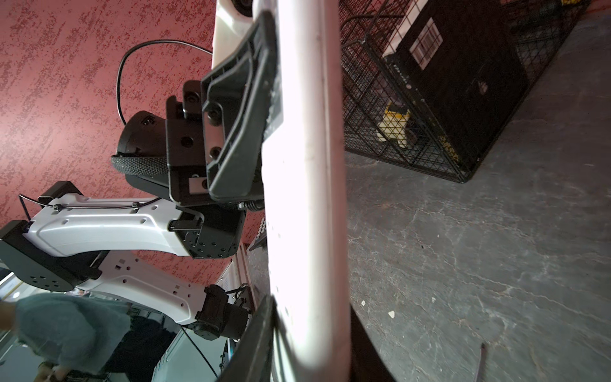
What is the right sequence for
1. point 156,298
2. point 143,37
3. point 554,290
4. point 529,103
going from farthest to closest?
point 143,37 → point 156,298 → point 529,103 → point 554,290

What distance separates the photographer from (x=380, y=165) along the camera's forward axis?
1.511 feet

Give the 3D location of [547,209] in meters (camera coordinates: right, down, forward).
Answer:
(0.267, 0.024, 0.233)

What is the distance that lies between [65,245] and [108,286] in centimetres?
9.6

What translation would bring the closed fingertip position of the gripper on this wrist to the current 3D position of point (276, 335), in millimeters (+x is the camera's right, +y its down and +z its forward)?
(-8, 0, -17)

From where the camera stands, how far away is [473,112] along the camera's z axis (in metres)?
0.28

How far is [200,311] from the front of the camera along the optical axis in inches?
16.36

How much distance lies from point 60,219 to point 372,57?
1.316 feet

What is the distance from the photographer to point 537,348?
19.3 cm

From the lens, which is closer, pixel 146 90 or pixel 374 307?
pixel 374 307

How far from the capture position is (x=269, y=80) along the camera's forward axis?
0.07 meters

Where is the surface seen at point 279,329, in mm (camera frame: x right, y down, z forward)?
(-8, 46, 74)

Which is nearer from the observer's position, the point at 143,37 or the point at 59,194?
the point at 59,194

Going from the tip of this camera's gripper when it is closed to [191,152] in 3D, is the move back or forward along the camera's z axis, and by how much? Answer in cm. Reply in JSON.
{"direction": "forward", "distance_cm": 3.4}

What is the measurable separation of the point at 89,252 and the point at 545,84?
0.69m

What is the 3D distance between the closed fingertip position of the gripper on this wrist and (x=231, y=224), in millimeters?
159

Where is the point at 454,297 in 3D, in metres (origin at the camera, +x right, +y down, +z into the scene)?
(0.181, 0.125, 0.254)

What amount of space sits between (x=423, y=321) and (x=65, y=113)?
860mm

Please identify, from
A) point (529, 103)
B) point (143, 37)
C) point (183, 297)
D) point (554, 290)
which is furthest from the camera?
point (143, 37)

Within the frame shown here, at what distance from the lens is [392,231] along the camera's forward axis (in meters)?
0.36

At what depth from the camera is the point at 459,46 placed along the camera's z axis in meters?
0.24

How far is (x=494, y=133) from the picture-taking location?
30.5 cm

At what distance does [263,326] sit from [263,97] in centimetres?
7.3

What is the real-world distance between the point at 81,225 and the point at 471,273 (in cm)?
46.7

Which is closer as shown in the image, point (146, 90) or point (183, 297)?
point (183, 297)

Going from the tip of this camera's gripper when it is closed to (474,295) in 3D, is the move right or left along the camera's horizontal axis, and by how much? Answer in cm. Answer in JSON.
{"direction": "right", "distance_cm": 19.6}

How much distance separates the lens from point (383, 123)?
41.7 cm
